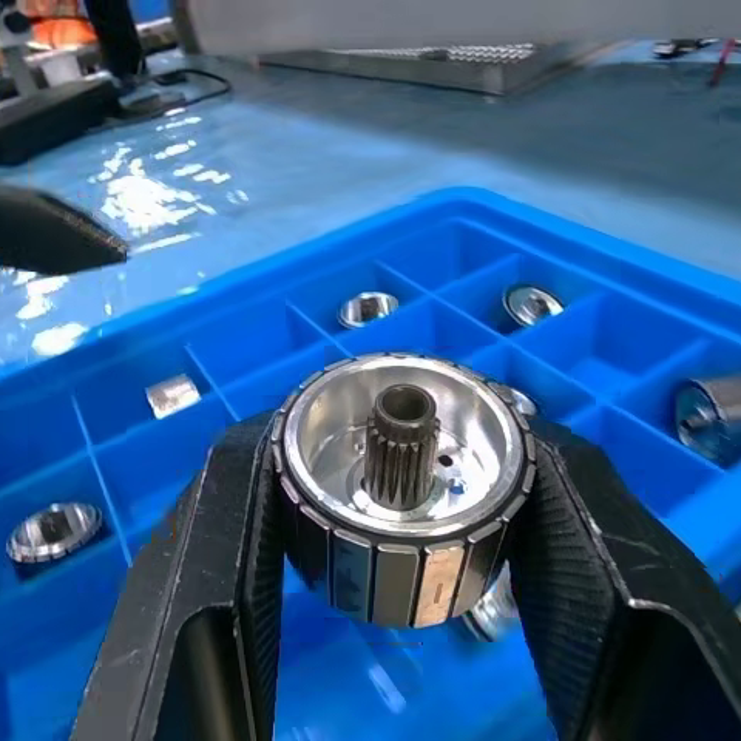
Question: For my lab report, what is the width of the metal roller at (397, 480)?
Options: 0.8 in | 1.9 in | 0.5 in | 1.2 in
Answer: 1.2 in

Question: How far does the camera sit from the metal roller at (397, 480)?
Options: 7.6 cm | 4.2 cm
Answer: 7.6 cm

